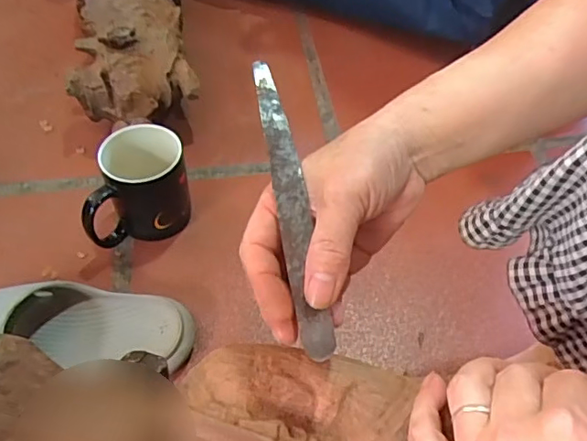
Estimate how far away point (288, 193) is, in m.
0.296
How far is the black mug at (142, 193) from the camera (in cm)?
54.8
